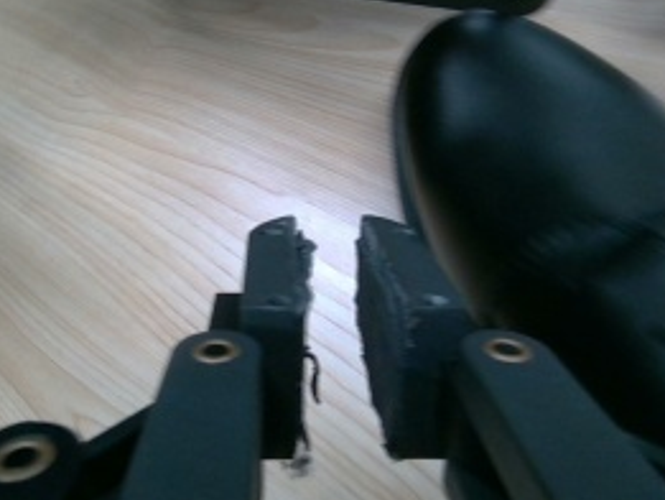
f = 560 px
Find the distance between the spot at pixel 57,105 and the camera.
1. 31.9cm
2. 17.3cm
1
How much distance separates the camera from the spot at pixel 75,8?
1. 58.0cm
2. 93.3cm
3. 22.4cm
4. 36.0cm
4
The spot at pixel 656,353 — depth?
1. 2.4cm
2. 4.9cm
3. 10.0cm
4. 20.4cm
3
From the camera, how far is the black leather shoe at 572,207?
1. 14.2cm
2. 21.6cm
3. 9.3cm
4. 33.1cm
1
